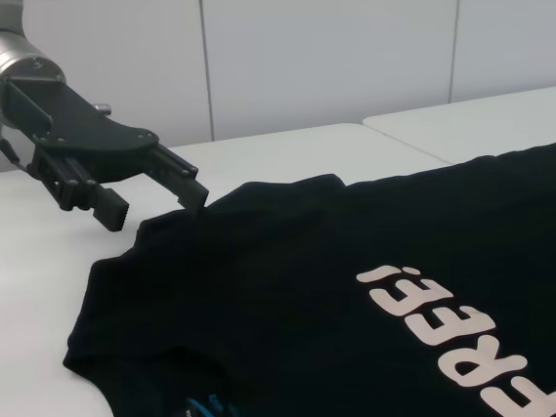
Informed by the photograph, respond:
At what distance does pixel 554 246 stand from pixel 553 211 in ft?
0.247

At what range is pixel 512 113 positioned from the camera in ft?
2.893

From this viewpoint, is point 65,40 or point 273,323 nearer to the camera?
point 273,323

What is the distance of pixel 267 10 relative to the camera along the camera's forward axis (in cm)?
80.3

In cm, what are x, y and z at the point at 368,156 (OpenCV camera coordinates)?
(11.2, -6.4, 72.8)

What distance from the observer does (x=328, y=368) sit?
1.177 ft

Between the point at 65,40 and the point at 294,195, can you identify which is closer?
the point at 294,195

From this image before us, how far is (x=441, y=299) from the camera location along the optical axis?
425 mm

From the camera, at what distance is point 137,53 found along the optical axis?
2.519ft

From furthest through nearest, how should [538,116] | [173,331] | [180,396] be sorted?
[538,116] → [173,331] → [180,396]

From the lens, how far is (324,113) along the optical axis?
0.893m

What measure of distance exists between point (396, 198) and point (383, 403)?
0.292m

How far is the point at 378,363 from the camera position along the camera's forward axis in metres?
0.362

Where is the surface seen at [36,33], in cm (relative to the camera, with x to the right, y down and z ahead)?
(-29.0, -21.0, 72.1)

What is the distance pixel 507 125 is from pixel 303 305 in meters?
0.533

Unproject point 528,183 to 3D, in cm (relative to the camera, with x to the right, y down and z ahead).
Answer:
(26.1, -2.7, 61.9)

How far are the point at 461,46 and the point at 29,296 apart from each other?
0.744 m

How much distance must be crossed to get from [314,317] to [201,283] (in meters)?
0.097

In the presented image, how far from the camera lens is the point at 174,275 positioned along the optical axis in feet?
1.532

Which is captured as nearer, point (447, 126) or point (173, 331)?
point (173, 331)

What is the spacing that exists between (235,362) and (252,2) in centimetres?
56.5

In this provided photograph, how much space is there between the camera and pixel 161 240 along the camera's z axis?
20.18 inches

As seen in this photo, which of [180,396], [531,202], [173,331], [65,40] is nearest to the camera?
[180,396]
